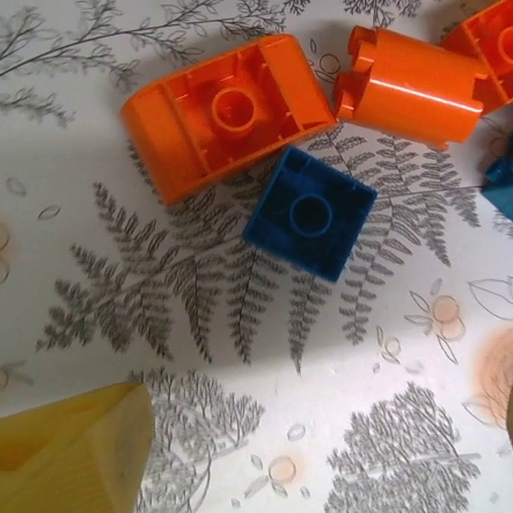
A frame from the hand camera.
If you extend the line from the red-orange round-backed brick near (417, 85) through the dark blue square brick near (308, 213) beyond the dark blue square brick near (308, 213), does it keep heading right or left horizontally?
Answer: left
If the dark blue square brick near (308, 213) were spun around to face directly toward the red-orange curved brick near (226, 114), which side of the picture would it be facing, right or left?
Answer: left
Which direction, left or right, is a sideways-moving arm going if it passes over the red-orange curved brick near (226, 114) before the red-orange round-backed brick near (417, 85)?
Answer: right
